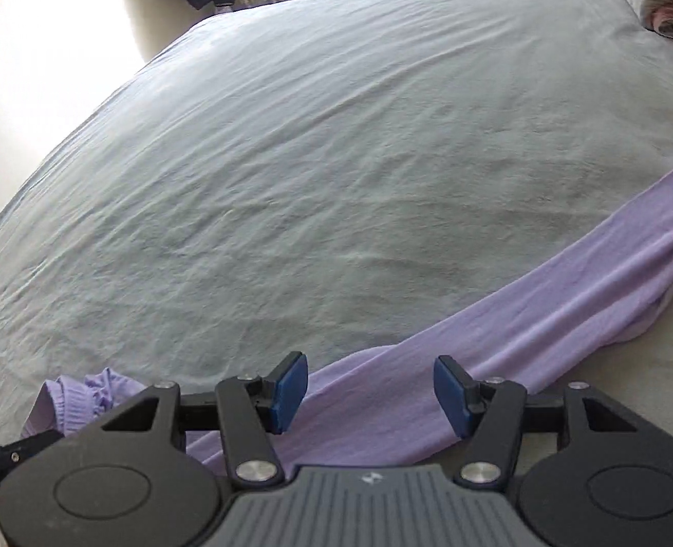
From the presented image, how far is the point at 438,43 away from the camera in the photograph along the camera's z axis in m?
0.48

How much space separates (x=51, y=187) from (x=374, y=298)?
0.78m

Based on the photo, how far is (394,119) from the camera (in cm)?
36.8

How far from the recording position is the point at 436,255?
0.24 meters

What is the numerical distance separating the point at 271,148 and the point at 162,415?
36.5cm

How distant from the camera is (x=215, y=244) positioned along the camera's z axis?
322 mm

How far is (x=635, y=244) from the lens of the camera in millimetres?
172

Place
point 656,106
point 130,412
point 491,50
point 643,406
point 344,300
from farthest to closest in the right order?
1. point 491,50
2. point 656,106
3. point 344,300
4. point 643,406
5. point 130,412

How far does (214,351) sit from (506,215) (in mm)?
224

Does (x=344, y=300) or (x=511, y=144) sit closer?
(x=344, y=300)

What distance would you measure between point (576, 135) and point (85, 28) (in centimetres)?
204.4

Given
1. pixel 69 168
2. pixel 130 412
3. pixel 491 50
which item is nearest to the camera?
pixel 130 412

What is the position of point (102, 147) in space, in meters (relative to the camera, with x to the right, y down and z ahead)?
(-0.489, -0.255, 0.654)

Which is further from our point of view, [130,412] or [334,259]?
[334,259]

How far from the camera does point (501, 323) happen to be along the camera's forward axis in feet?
0.55

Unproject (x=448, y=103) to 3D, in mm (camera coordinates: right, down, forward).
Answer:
(115, -179, 362)

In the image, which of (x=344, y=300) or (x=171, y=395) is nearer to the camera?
(x=171, y=395)

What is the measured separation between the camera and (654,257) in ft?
0.54

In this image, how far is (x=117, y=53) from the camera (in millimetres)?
1485

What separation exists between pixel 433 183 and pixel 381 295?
0.11m

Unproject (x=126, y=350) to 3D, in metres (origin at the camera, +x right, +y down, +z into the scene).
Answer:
(-0.172, 0.062, 0.275)

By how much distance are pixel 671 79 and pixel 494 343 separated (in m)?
0.47

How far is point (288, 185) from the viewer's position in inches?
13.47
